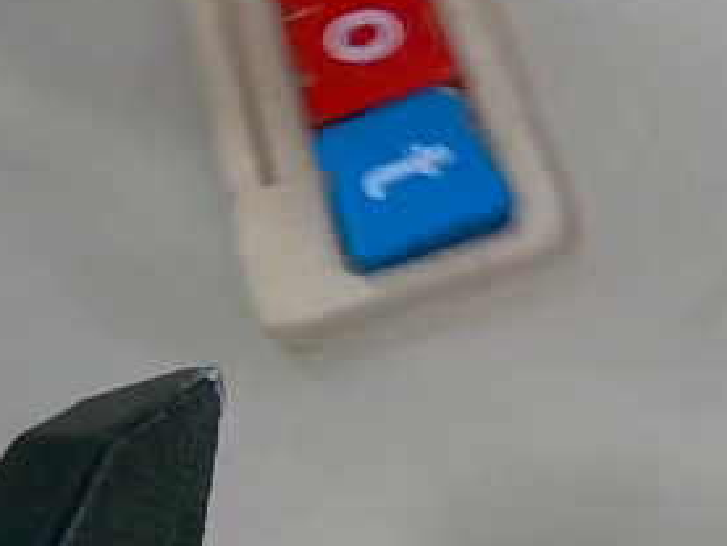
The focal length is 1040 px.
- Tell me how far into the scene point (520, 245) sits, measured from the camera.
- I'd say 7.7 inches.
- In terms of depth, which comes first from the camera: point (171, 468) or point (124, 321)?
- Pretty sure it's point (171, 468).
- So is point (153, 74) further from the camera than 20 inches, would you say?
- No.
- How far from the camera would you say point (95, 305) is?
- Approximately 8.4 inches.
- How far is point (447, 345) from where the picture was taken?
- Roughly 7.6 inches from the viewpoint.
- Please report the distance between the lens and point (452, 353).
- Maybe 7.5 inches.
